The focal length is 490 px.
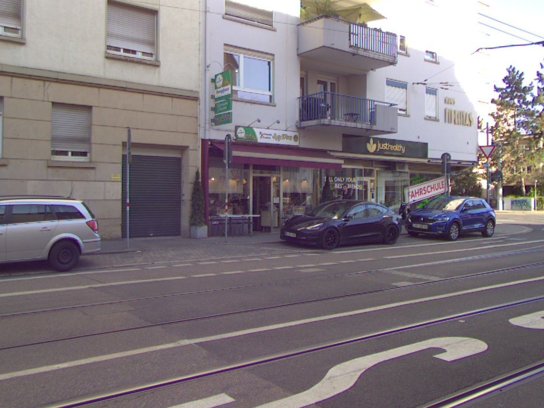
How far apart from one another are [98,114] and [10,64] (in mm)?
2752

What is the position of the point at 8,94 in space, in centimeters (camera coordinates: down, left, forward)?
(-286, 718, 1250)

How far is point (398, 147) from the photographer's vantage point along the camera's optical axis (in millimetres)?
23407

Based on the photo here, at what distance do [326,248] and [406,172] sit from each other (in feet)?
57.4

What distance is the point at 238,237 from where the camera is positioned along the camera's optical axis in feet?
50.8

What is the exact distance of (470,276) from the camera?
9098mm

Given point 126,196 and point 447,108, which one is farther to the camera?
point 447,108

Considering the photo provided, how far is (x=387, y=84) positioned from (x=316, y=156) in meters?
6.55

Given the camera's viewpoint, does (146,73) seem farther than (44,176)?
Yes

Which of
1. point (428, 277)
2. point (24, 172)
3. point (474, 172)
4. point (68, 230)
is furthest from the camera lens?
point (474, 172)

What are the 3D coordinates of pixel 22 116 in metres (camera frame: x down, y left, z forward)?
(-2.33, 6.91, 12.74)

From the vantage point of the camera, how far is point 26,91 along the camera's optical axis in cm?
1280

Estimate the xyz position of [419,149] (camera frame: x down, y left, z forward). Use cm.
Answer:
(-254, -705, 2441)

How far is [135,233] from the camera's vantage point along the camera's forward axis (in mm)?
15403

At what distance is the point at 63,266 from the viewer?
10.0m

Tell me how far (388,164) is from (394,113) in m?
4.03

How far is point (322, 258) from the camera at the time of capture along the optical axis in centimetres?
1159

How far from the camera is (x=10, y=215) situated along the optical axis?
30.2 ft

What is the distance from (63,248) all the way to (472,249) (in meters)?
10.3

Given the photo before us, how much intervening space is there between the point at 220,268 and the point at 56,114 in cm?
745

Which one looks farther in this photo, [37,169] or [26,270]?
[37,169]

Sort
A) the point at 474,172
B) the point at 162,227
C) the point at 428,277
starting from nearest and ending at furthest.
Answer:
the point at 428,277
the point at 162,227
the point at 474,172

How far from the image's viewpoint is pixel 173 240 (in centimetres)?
1413
